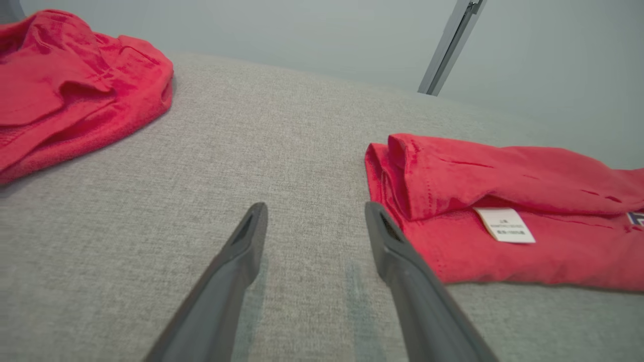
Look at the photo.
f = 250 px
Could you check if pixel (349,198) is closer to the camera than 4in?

No.

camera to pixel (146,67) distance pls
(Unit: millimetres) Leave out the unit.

203

